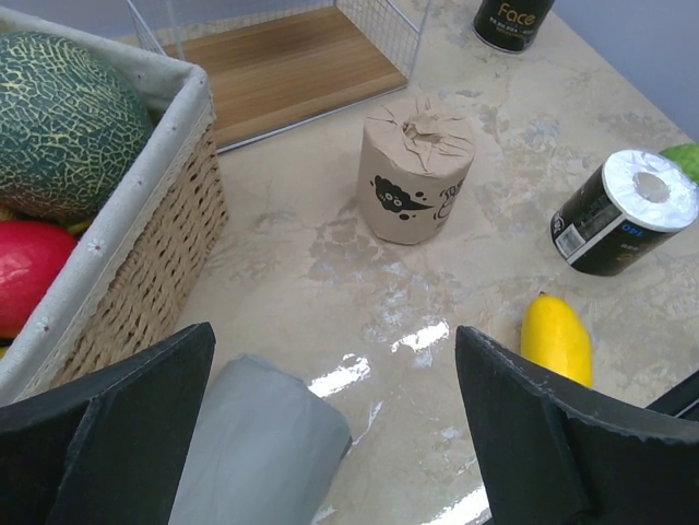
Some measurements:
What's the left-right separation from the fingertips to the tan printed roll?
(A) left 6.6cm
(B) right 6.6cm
(B)
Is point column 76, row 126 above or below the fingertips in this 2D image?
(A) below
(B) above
(B)
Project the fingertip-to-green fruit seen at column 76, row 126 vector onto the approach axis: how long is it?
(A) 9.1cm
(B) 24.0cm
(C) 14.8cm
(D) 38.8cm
(C)
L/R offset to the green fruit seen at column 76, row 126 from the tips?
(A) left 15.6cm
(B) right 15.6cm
(A)
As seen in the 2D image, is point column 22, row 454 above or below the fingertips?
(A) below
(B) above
(A)
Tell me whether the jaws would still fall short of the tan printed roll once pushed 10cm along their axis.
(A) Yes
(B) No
(A)
